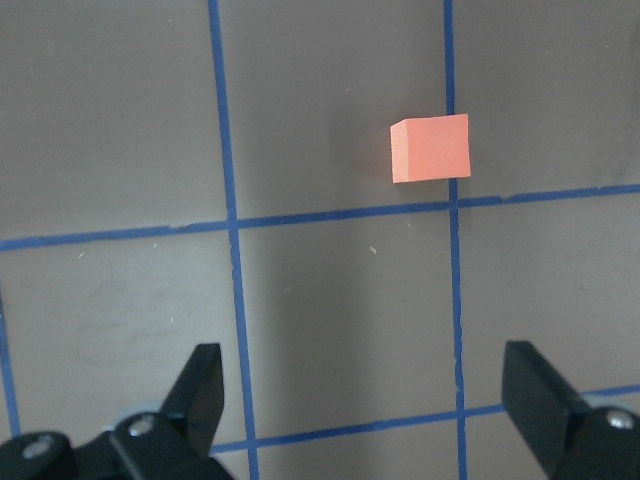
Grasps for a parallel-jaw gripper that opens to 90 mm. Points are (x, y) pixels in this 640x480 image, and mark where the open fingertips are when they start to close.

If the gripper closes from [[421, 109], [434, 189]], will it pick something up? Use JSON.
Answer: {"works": true}

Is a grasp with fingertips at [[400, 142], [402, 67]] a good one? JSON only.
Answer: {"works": false, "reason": "finger_hits_object"}

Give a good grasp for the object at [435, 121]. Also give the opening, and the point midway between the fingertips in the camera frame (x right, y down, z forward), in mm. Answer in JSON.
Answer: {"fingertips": [[426, 186], [427, 113]], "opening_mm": 73, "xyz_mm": [100, -89, 472]}

